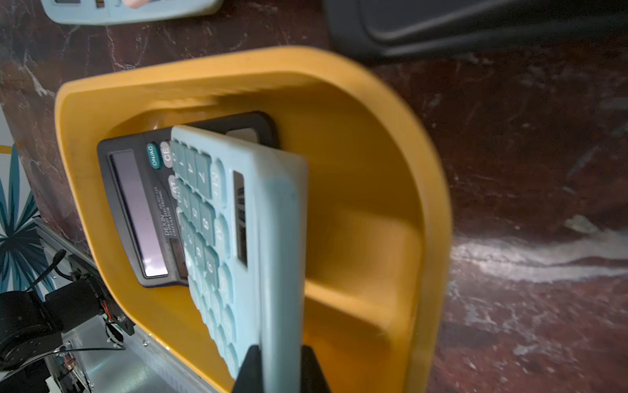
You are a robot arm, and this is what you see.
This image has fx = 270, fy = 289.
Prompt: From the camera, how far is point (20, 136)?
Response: 41.9 cm

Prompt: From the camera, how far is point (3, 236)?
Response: 48.9 cm

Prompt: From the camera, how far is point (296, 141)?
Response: 15.0 cm

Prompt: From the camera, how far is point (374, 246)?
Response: 14.8 cm

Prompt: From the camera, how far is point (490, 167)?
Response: 11.8 cm

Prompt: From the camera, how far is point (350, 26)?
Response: 7.1 cm

